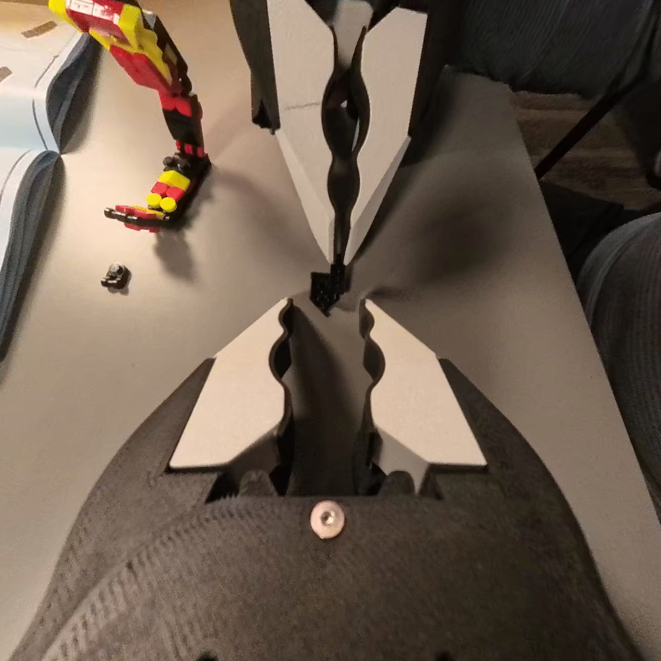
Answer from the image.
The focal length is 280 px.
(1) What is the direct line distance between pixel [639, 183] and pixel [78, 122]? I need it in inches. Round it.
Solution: 71 inches
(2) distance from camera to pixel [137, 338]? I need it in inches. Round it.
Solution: Somewhere near 6 inches.
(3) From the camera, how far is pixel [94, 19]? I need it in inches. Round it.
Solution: Depth: 4 inches.
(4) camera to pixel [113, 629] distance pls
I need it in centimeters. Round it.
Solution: About 4 centimeters from the camera.
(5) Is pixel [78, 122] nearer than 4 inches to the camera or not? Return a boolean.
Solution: false
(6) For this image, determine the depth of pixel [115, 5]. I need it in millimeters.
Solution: About 96 millimeters from the camera.
